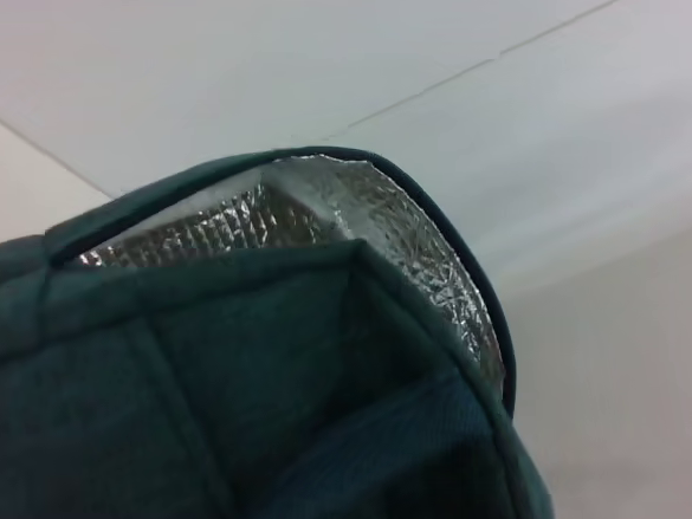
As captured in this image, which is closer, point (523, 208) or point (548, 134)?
point (548, 134)

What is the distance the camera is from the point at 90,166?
20.52 inches

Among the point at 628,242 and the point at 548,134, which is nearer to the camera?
the point at 548,134

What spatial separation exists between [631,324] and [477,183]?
783mm

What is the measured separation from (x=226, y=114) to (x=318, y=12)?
4.22 inches

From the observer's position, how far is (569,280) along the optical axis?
4.789 feet

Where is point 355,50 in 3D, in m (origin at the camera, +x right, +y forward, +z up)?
(0.007, 0.509, 0.147)

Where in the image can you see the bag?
(264, 397)

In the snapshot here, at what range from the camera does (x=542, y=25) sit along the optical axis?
0.564 metres

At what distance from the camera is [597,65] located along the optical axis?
658 mm

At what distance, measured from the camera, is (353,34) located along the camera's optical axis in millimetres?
492

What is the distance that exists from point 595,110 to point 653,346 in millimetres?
848

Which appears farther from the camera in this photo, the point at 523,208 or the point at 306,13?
the point at 523,208

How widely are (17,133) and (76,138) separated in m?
0.040

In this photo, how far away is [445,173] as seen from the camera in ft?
2.500

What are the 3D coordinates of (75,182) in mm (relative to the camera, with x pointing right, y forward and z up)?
(-191, 512, 54)

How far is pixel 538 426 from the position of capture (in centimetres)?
144.4

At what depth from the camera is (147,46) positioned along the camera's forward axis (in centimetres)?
43.2
